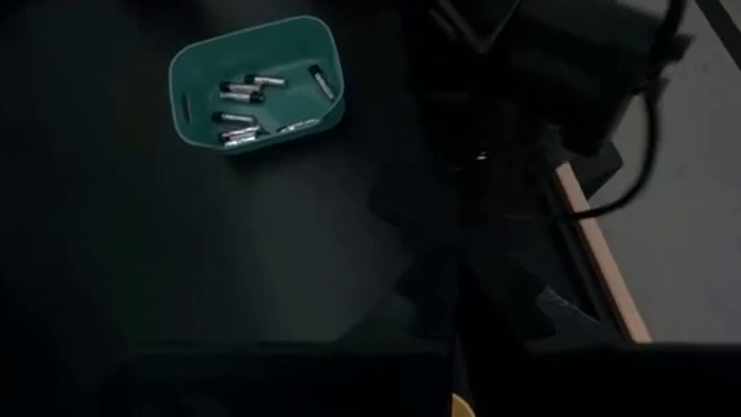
I need to line up with the battery near (x=314, y=70). How far sideways?
Answer:
Left 0.105m
which way to nudge the arm for the teal tray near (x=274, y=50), left or right
Answer:
Left
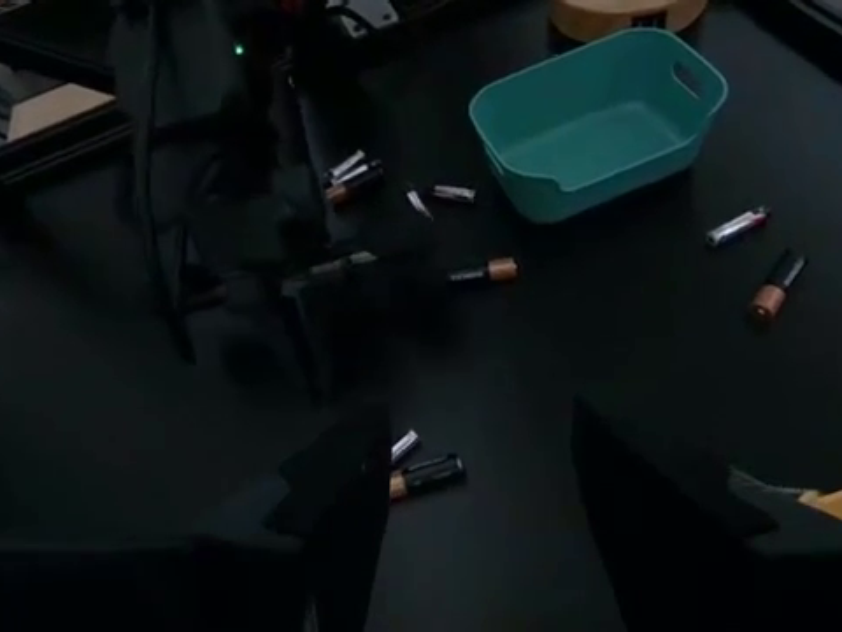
I need to line up with the silver battery near (x=751, y=218). How far sideways?
Answer:
Right 0.200m
which way to nudge the arm for the dark copper-ended battery near (x=770, y=297), left or right
Answer:
Right
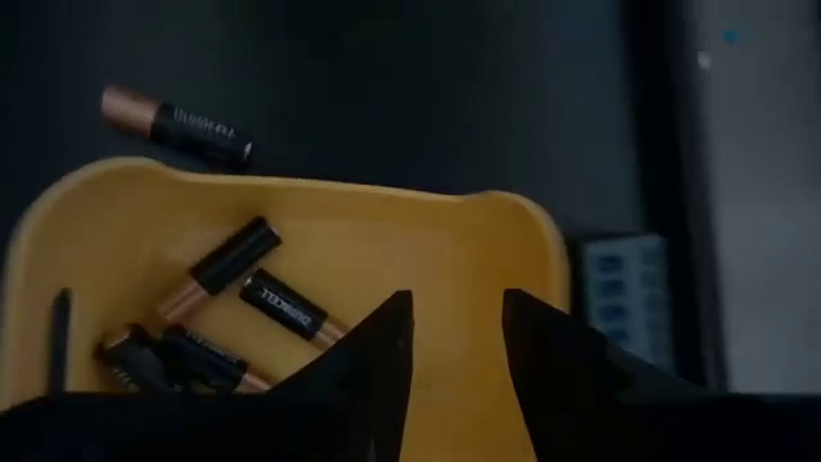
I need to line up with the yellow tray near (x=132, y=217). How far sideways?
Answer:
Left 0.099m
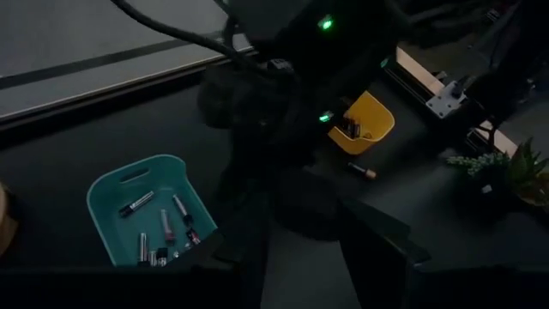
I need to line up with the teal tray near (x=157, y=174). How far sideways?
Answer:
Left 0.155m
